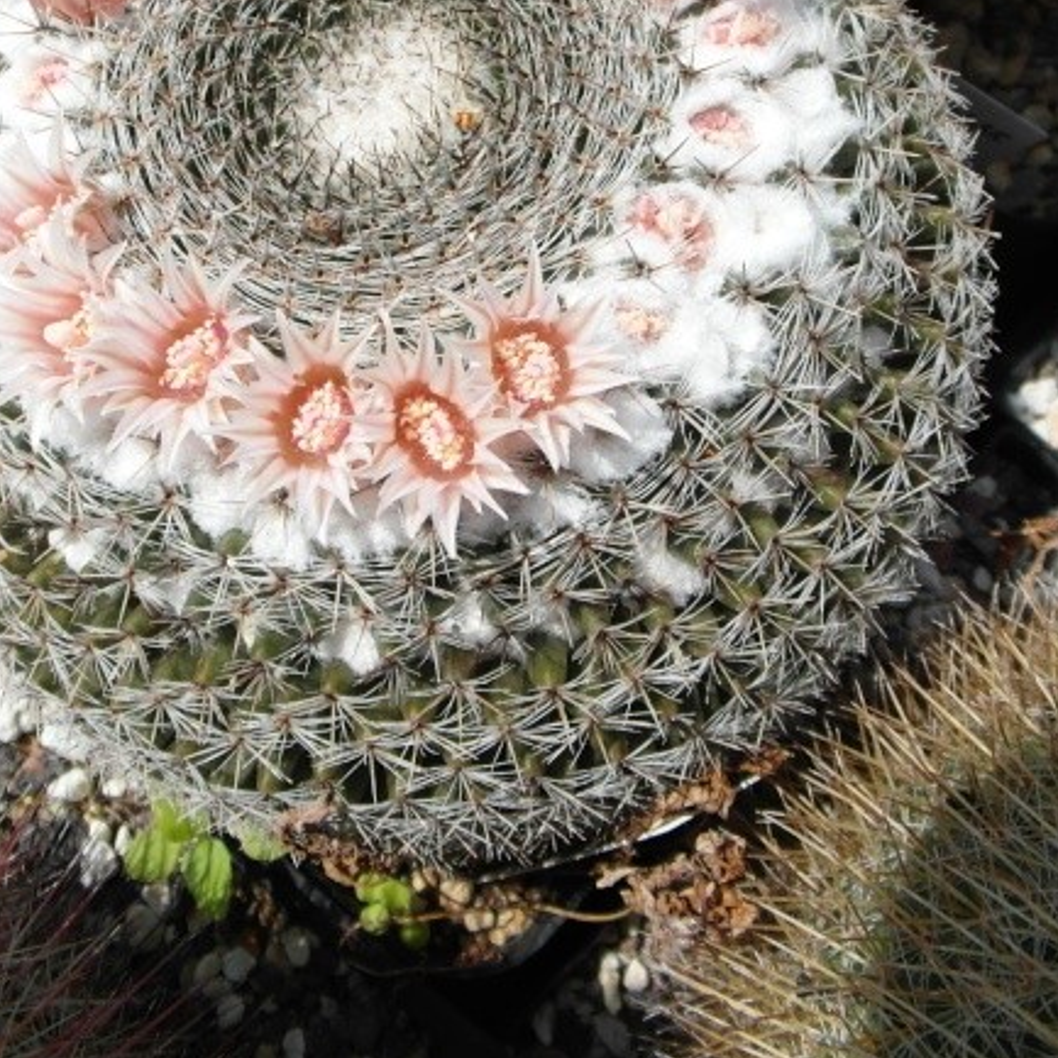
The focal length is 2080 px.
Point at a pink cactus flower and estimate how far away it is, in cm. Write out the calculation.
Position in the image: (438, 441)
Edge pixels: (416, 345), (455, 553)
Span in the image = sqrt((455 - 416)^2 + (553 - 345)^2) = 212 px
Actual span ≈ 2.1 cm
Depth = focal length * actual span / span in the image = 2080 * 2.1 / 212 = 20.6 cm
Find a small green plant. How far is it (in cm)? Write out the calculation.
Position in the image: (184, 858)
Edge pixels: (142, 829), (233, 895)
Span in the image = sqrt((233 - 142)^2 + (895 - 829)^2) = 112 px
Actual span ≈ 1.6 cm
Depth = focal length * actual span / span in the image = 2080 * 1.6 / 112 = 29.7 cm
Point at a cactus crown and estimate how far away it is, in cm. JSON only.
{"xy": [416, 299], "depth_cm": 21.7}
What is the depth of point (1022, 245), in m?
0.345
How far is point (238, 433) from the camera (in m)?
0.208
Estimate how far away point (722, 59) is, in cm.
22.9
